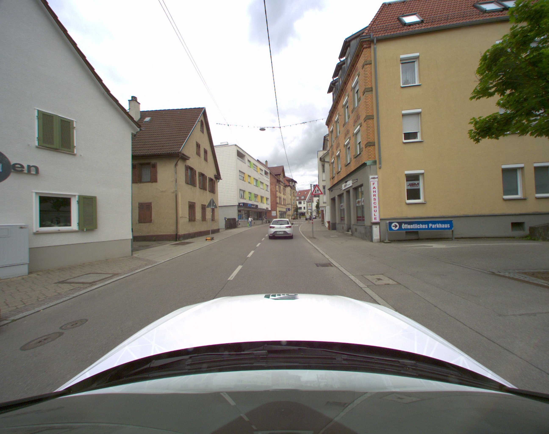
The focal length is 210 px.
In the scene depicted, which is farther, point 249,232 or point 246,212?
point 246,212

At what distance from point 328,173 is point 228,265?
69.2 feet

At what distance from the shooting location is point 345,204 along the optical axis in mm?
15453

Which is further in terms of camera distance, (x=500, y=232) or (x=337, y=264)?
(x=500, y=232)

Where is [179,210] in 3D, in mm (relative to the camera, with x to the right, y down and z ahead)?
(-6715, -347, 13981)

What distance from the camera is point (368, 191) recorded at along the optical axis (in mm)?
11295

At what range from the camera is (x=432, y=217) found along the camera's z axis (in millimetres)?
10695

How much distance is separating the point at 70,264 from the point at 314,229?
750 inches

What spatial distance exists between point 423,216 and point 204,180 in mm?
16508

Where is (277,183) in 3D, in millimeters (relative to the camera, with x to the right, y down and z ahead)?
(-245, -8779, 56588)

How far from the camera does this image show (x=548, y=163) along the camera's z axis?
1004 cm

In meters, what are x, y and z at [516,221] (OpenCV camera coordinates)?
(11.79, 0.26, 10.18)

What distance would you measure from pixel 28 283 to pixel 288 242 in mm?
9864

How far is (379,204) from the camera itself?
11.1 m

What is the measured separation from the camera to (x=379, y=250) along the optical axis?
333 inches

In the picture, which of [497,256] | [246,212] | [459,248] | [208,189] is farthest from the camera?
[246,212]

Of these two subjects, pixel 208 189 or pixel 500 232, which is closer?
pixel 500 232

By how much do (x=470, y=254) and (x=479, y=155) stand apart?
7147 mm

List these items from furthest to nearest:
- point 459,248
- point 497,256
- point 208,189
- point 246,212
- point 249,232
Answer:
1. point 246,212
2. point 249,232
3. point 208,189
4. point 459,248
5. point 497,256

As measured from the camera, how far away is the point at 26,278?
554cm

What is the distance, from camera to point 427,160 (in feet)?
35.4

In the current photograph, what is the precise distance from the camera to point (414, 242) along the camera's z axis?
32.0ft

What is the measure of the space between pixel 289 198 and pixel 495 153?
2447 inches
